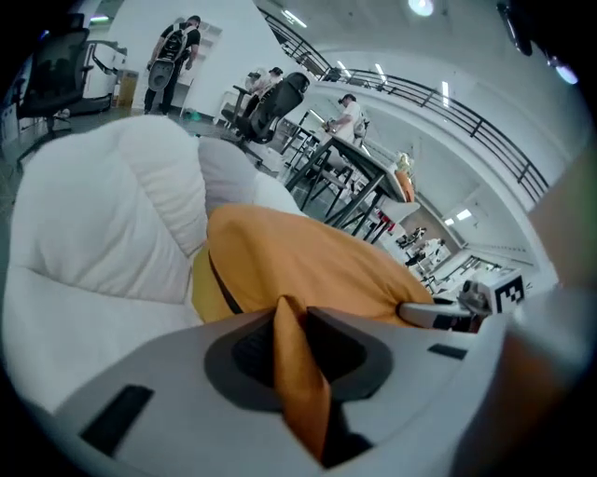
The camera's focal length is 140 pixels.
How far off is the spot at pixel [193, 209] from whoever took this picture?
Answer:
Roughly 30.4 cm.
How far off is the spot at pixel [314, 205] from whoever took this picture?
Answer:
Roughly 190.0 cm.
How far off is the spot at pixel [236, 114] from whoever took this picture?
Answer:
Roughly 106.2 cm.
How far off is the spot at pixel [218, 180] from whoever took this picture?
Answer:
Roughly 38.0 cm.
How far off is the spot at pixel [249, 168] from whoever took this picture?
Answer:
Roughly 48.1 cm.
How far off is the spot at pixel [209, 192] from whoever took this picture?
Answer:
Roughly 37.3 cm.
